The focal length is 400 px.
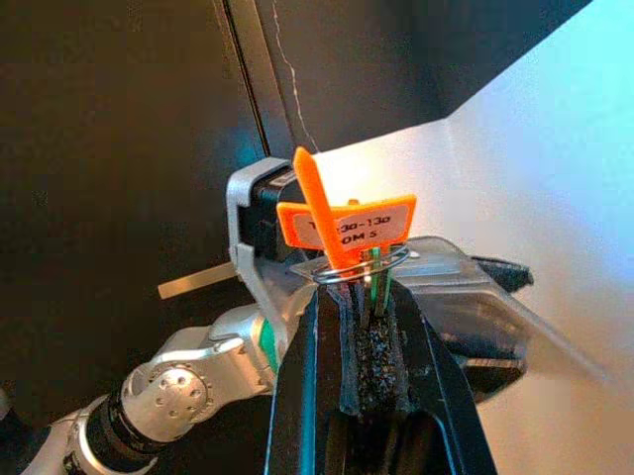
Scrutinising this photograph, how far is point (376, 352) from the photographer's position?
7.8 cm

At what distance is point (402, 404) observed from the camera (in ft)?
0.23

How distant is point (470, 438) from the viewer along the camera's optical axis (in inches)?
2.53

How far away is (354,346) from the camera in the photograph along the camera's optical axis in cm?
8.0

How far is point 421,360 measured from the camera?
7.6 centimetres

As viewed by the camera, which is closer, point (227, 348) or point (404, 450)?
point (404, 450)

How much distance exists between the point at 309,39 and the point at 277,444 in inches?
28.48

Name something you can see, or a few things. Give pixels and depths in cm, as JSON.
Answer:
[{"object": "orange tag", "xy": [341, 230], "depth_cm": 9.3}]

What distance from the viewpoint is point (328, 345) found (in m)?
0.08

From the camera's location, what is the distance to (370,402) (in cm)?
7.0

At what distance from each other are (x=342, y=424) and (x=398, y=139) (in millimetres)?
580

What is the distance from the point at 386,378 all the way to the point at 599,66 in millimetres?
291

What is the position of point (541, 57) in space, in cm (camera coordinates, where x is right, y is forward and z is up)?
(18.6, 33.1, 14.4)

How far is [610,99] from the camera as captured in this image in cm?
25.6

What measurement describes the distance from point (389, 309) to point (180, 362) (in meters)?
0.22

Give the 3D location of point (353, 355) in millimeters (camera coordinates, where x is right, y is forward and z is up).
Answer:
(7, 78, -24)

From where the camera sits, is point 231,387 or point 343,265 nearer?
point 343,265

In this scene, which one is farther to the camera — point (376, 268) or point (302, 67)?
point (302, 67)
